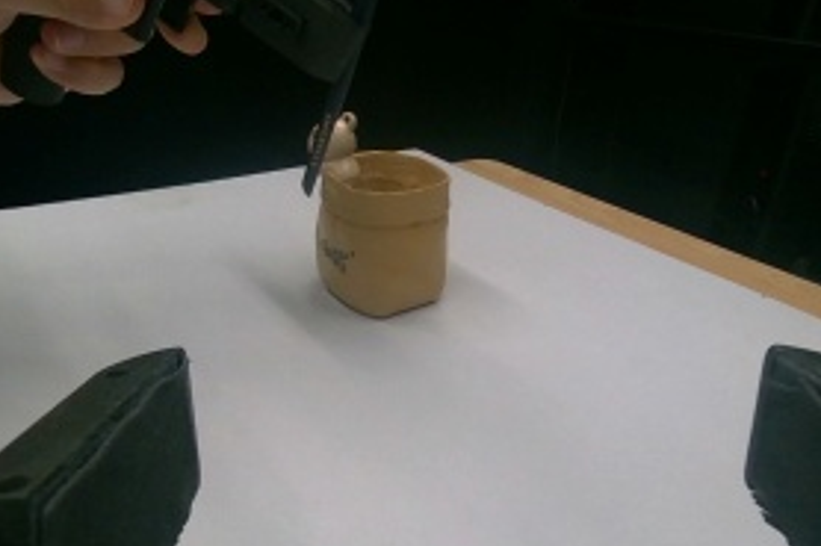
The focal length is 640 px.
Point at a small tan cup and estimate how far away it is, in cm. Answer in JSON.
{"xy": [382, 234], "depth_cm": 35.0}
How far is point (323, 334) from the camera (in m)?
0.360
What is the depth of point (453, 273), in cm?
43.3
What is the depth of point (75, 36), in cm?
24.9
